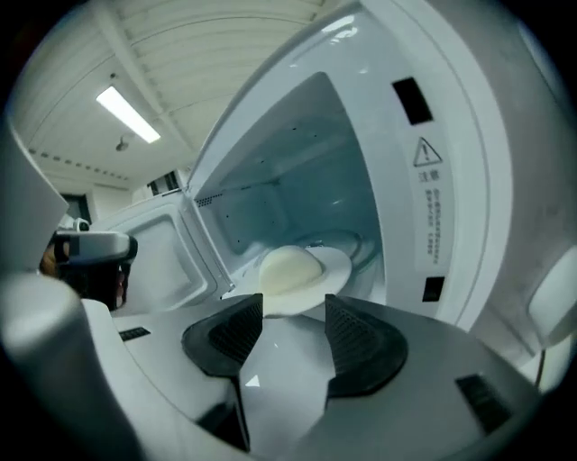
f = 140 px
* **camera range to the spot at (169,215):** 0.196 m
* **camera range to the spot at (207,114):** 1.799 m
* **camera range to the spot at (194,152):** 2.653 m
* **camera range to the spot at (216,230):** 0.256 m
